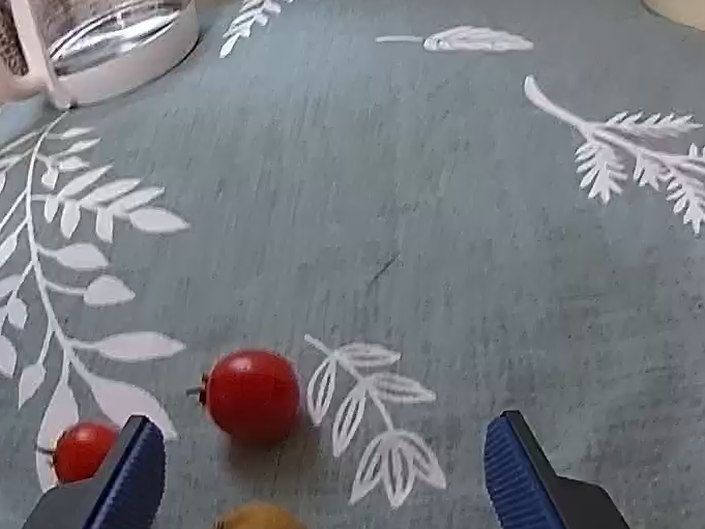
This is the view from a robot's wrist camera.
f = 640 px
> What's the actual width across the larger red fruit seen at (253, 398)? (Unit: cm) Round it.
3 cm
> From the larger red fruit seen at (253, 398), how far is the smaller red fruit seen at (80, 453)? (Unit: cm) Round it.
6 cm
